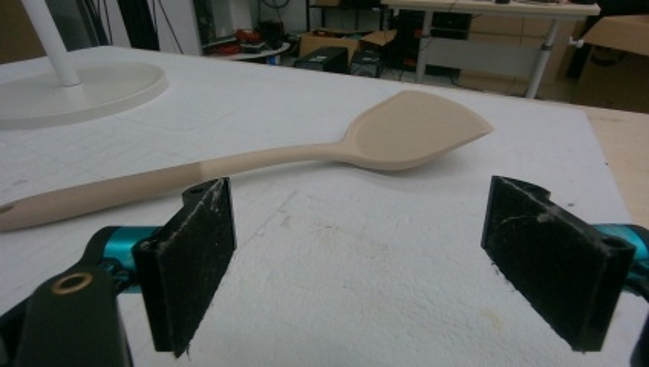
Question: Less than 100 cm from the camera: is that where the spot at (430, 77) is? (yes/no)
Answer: no

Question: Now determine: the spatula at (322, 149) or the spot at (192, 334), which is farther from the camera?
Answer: the spatula at (322, 149)

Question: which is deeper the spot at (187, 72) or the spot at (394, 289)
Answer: the spot at (187, 72)

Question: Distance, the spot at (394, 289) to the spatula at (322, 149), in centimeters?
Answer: ~12.0 cm

